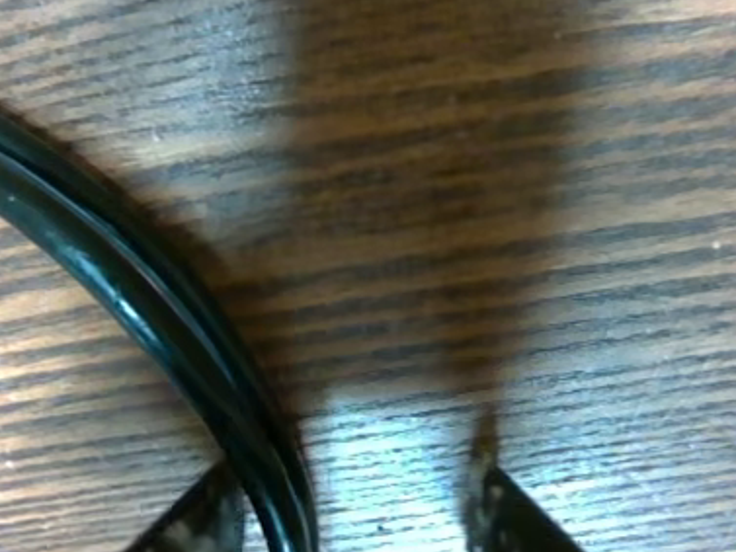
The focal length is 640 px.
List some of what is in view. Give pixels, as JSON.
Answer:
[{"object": "black cord", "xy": [125, 279]}]

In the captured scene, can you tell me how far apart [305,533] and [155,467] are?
25 mm

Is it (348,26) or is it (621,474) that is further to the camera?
(621,474)

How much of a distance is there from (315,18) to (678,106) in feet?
0.138

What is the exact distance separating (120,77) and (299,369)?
43mm

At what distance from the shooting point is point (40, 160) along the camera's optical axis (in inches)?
2.90

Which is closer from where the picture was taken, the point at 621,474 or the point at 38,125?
the point at 38,125

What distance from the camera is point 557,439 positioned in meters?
0.092

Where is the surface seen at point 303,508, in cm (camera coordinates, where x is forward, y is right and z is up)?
(9.4, -1.0, -3.4)

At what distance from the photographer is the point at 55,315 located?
0.084 m

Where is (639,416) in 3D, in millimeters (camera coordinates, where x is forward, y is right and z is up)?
(90, 38, -20)

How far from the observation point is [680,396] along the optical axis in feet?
0.289

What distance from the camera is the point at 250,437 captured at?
0.285 ft

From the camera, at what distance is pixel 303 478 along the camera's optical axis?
3.69 inches

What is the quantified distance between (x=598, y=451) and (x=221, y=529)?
2.12 inches

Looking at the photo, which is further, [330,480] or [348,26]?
[330,480]

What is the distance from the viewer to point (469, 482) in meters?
0.093

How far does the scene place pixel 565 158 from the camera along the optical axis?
7.5 cm
